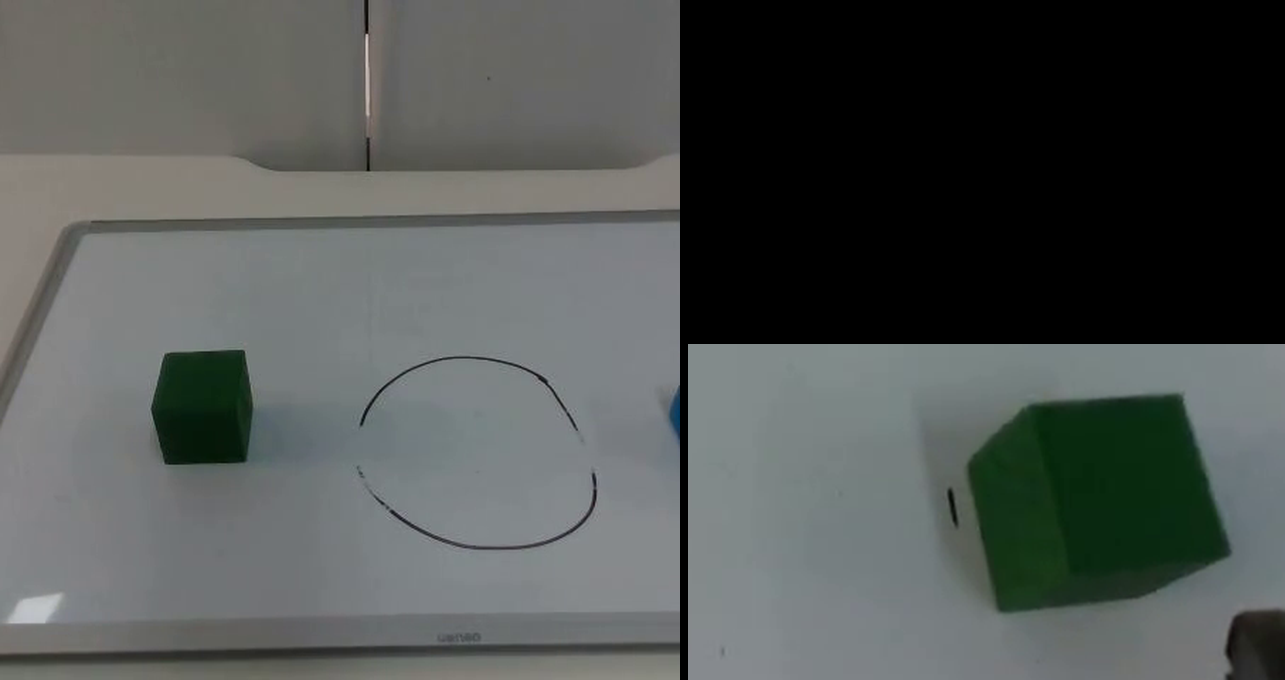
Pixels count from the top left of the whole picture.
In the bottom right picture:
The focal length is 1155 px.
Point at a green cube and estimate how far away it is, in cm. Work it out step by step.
Position in the image: (1098, 501)
Endpoints: (977, 524), (1206, 474)
Span in the image = √((1206 - 977)² + (524 - 474)²) = 234 px
Real span ≈ 6.9 cm
Distance = focal length × real span / span in the image = 1155 × 6.9 / 234 = 34.1 cm
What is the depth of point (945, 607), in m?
0.341
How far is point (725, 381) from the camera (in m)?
0.352
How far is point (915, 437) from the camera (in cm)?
36.3
